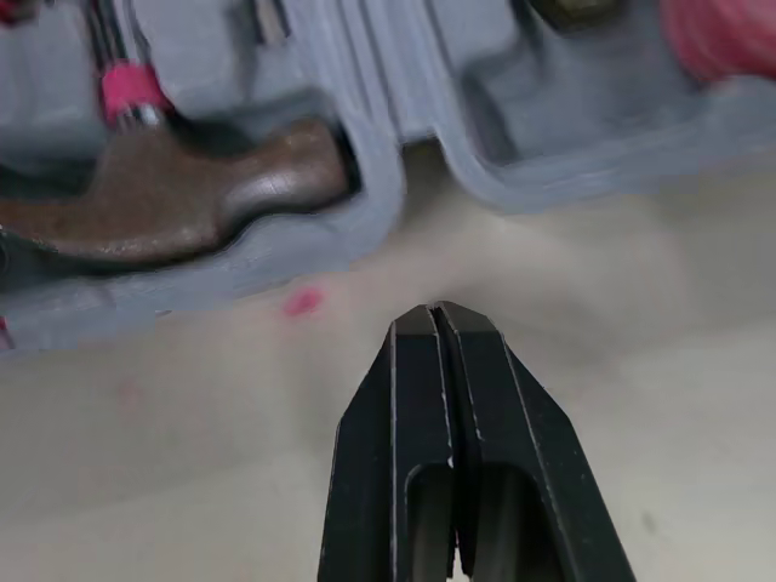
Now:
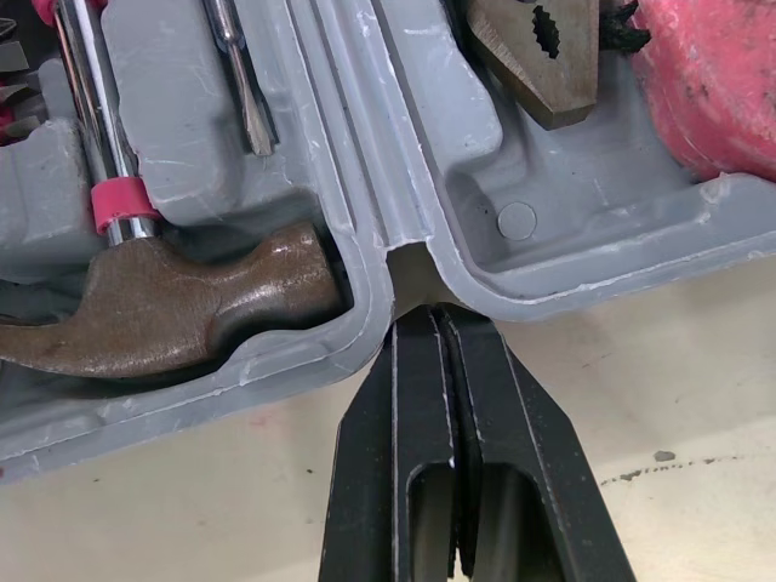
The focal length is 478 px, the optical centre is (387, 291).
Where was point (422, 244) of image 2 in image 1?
[433, 135]
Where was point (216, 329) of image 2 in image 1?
[225, 211]
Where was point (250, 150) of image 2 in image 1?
[262, 41]
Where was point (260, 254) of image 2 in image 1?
[270, 143]
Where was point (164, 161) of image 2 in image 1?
[175, 48]
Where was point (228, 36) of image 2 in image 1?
out of view
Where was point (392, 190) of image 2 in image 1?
[405, 81]
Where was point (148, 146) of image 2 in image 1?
[160, 32]
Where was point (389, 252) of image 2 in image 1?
[400, 142]
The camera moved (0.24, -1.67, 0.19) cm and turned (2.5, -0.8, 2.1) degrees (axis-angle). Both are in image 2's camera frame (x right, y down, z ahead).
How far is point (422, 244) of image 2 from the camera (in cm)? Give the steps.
Same point in image 1: (433, 135)
Lens distortion: small
With the camera's turn undone = (433, 135) rotated by (-2.5, 0.8, -2.1) degrees = (434, 156)
Shift in y = 156 - 244 = -88 px
Pixels from centre = 156 - 291 = -135 px
Depth = (focal length · move down - pixels from centre · move ahead) / shift = (478 · (-1.67) - (-135) · 0.19) / (-88) = (-798.26 - (-25.65)) / (-88) = -772.61 / (-88) = 8.8 cm
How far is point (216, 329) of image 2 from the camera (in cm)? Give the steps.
Same point in image 1: (225, 211)
Lens distortion: small
With the camera's turn undone = (225, 211) rotated by (-2.5, 0.8, -2.1) degrees = (231, 238)
Shift in y = 238 - 329 = -91 px
Pixels from centre = 238 - 291 = -53 px
Depth = (focal length · move down - pixels from centre · move ahead) / shift = (478 · (-1.67) - (-53) · 0.19) / (-91) = (-798.26 - (-10.07)) / (-91) = -788.19 / (-91) = 8.7 cm
